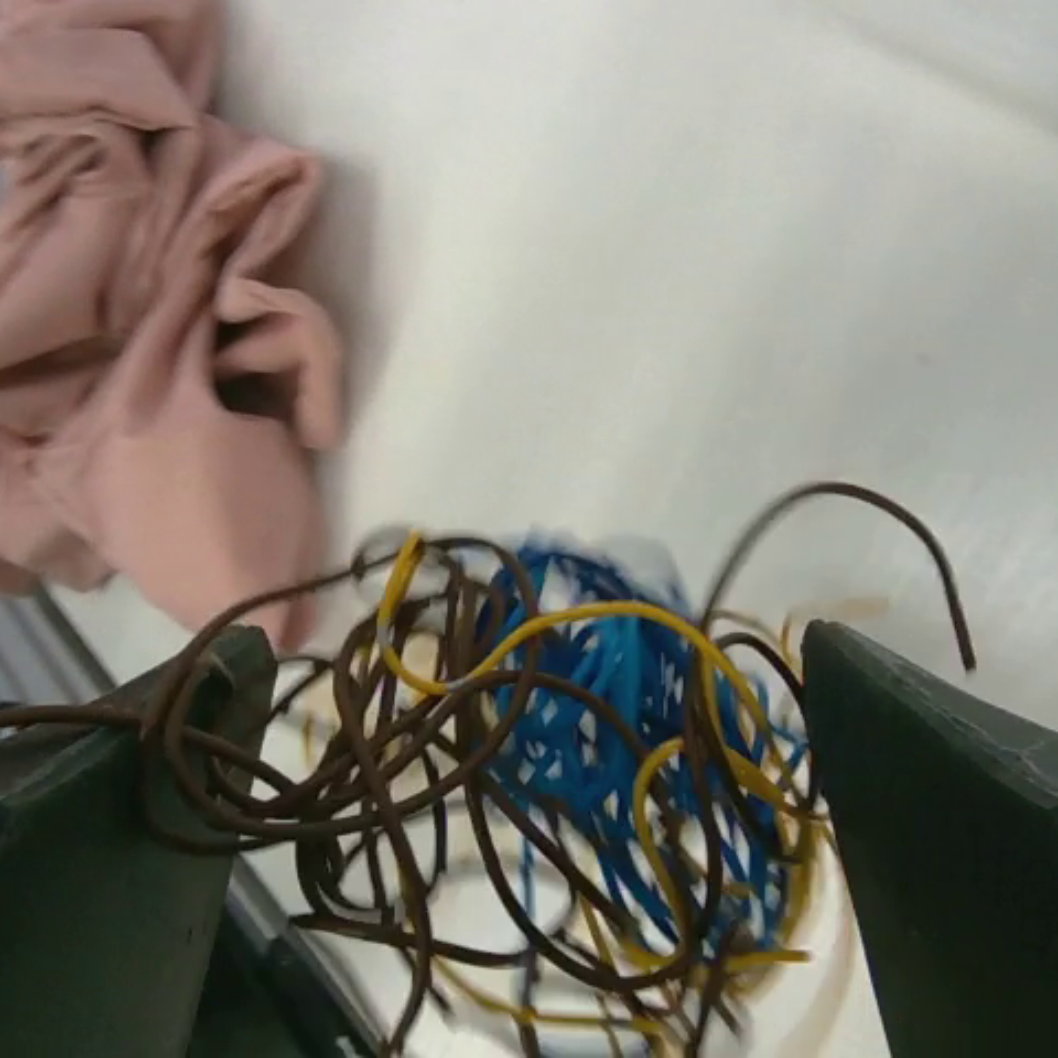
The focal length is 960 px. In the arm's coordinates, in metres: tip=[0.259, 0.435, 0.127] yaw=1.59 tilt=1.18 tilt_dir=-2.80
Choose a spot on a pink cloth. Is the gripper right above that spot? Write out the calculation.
Pink cloth: pixel (100, 472)
Spot straight below the gripper: (814, 664)
Offset right in the picture ≈ -0.265 m
Offset up in the picture ≈ 0.079 m
Picture right, in the arm's axes = (cos(yaw), sin(yaw)) = (cos(1.59), sin(1.59)) = (-0.019, 1.000)
Picture up, in the arm's axes = (-sin(yaw), cos(yaw)) = (-1.000, -0.019)
Move = offset right × picture right + offset up × picture up = -0.265 × (-0.019, 1.000) + 0.079 × (-1.000, -0.019) = (-0.074, -0.267) m
Target = tip + move = (0.259, 0.435) + (-0.074, -0.267) = (0.185, 0.168) m
Distance to move = √((-0.074)² + (-0.267)²) = 0.277 m
Lined up (within 0.02 m)? 0.277 ≥ 0.02, so no
